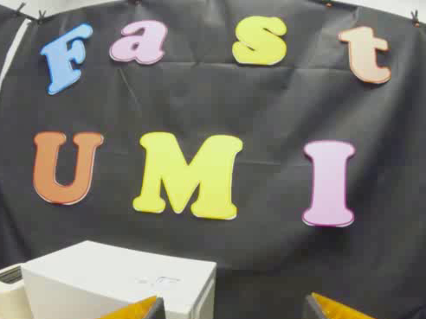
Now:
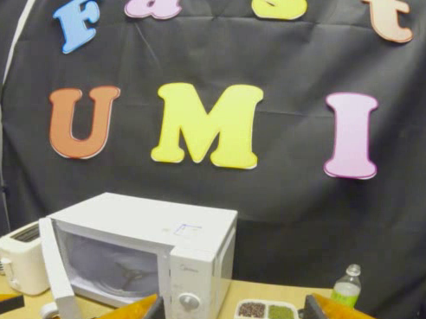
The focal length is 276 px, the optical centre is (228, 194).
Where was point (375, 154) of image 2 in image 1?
[353, 201]
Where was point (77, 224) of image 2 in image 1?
[55, 279]
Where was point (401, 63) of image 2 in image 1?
[379, 105]
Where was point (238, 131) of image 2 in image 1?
[218, 182]
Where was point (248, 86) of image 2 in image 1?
[228, 137]
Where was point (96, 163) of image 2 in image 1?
[78, 210]
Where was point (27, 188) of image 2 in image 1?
[11, 230]
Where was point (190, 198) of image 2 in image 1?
[171, 248]
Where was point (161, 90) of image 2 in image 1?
[143, 139]
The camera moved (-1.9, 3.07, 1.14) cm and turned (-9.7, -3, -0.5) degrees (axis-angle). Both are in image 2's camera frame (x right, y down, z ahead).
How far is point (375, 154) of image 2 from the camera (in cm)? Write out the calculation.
In image 1: (353, 201)
Lens distortion: too large to triangulate
Depth by eye ≈ 77.0 cm
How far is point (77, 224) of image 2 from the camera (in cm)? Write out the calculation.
In image 1: (55, 279)
Lens distortion: too large to triangulate
Depth by eye ≈ 53.7 cm
